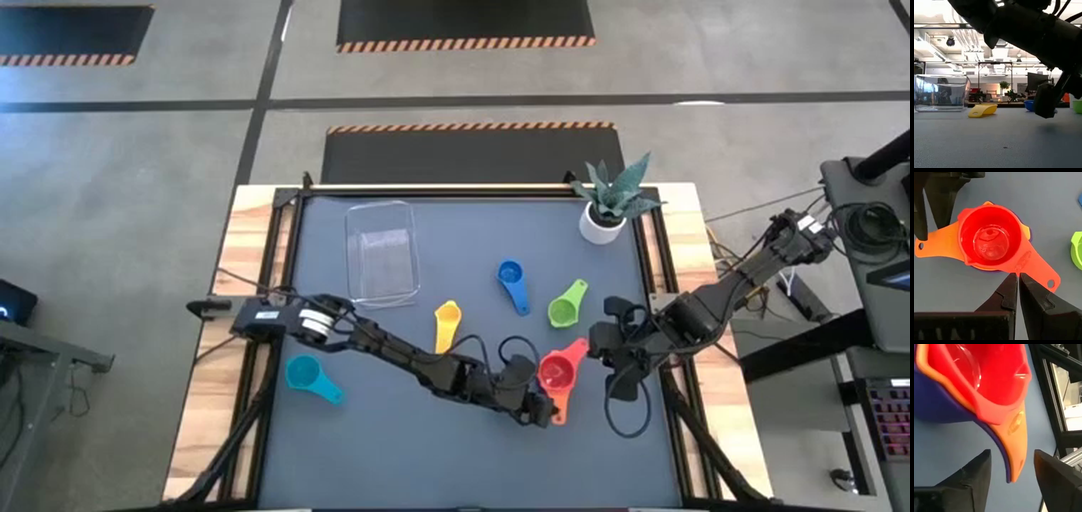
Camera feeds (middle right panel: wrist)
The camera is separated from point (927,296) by 240 millimetres.
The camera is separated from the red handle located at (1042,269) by 161 millimetres.
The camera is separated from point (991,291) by 231 millimetres.
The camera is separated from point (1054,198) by 244 millimetres.
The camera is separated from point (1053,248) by 232 millimetres.
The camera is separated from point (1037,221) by 241 millimetres.
